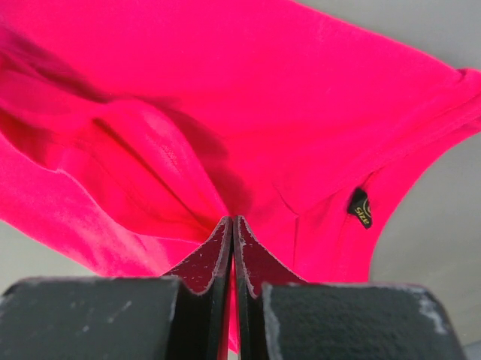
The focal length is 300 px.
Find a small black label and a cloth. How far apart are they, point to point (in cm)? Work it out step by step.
Small black label: pixel (359, 208), depth ≈ 16.7 cm
Cloth: pixel (158, 118), depth ≈ 17.6 cm
Gap across the image ≈ 12.9 cm
Depth gap = 17.6 - 16.7 = 0.9 cm
Straight-line distance = sqrt(gap across the image^2 + depth gap^2) = sqrt(12.9^2 + 0.9^2) = 12.9 cm
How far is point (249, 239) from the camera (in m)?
0.110
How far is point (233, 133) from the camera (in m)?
0.175
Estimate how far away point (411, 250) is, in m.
0.177
